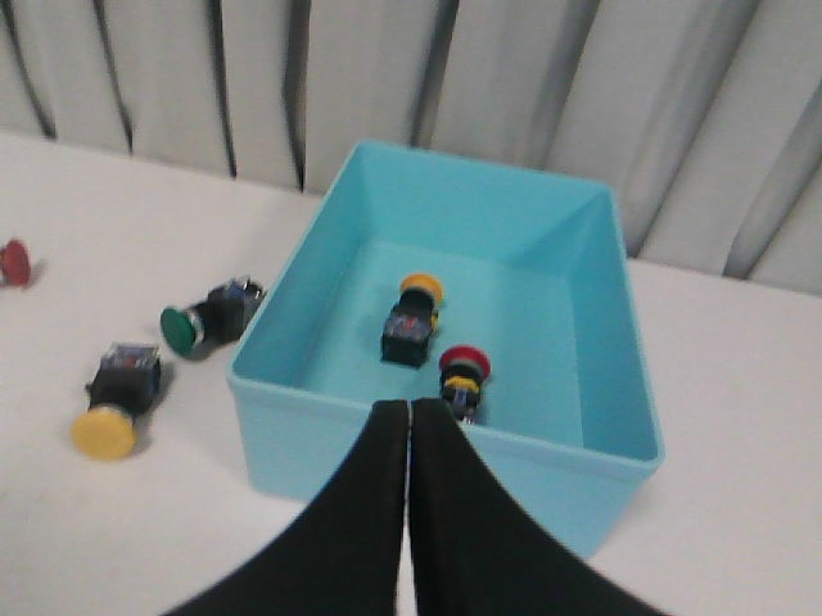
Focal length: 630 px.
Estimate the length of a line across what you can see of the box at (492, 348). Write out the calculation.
True size ≈ 23.3 cm
Opposite edges: (264, 303), (648, 380)
Apparent size = √((648 - 264)² + (380 - 303)²) = 392 px
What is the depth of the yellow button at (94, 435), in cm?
37.8
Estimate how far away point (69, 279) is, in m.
0.54
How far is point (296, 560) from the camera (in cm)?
6.5
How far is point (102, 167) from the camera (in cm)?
68.3
